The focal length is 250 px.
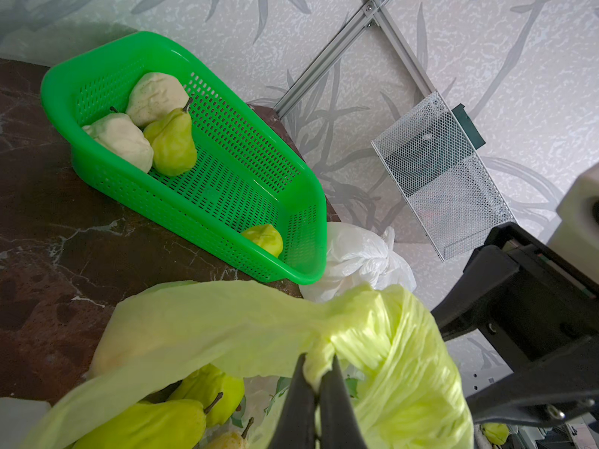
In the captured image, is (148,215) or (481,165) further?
(481,165)

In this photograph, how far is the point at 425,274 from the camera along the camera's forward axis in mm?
751

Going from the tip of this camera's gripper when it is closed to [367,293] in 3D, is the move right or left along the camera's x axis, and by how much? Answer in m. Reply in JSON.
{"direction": "right", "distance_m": 0.023}

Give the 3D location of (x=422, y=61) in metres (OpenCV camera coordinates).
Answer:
(0.319, -0.396, 0.627)

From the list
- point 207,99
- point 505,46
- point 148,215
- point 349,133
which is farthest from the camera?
point 349,133

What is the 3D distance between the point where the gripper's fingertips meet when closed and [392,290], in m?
0.045

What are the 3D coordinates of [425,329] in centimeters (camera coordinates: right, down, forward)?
(5.4, 4.2, 10.4)

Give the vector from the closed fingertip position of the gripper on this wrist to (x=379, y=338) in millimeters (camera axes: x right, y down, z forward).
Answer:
(24, -8, 2)

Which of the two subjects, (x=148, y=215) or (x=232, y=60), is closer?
(x=148, y=215)

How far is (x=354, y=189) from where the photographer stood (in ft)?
2.610

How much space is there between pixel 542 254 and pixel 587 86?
667mm

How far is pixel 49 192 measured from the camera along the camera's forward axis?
28.9cm

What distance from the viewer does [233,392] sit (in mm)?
258

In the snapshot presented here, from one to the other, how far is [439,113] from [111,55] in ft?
1.975

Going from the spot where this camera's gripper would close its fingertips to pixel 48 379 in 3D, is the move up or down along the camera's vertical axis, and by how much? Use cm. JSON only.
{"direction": "down", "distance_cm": 7.1}

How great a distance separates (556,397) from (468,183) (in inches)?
23.82

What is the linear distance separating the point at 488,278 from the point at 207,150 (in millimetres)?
471

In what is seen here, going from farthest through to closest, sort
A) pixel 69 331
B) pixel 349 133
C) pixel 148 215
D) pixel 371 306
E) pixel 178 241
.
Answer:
pixel 349 133, pixel 178 241, pixel 148 215, pixel 69 331, pixel 371 306

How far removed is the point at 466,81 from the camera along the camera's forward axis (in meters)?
0.592

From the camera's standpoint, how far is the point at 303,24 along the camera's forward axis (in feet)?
1.933

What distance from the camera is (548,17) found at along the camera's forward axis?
0.499 metres

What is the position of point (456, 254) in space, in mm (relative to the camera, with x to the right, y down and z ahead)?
(425, 76, 648)

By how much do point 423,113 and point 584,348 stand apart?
58.2cm

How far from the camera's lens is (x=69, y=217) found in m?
0.291

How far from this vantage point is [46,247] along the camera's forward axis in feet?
0.874

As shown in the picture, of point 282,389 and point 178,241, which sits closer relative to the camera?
point 282,389

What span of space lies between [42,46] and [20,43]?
0.066 ft
